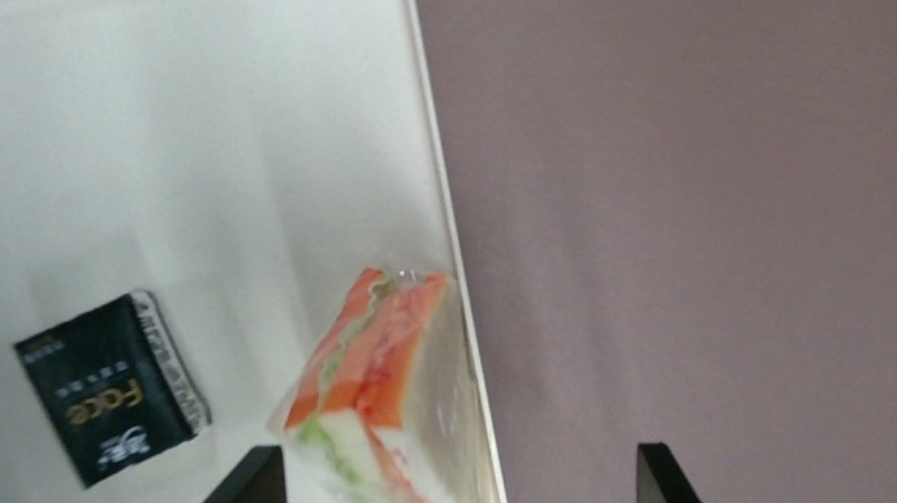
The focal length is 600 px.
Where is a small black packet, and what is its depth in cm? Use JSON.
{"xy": [115, 390], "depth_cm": 26.2}
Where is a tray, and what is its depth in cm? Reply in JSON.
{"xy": [223, 149], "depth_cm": 29.2}
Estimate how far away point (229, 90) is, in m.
0.29
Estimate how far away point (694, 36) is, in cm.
31.5
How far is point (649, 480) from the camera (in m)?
0.12
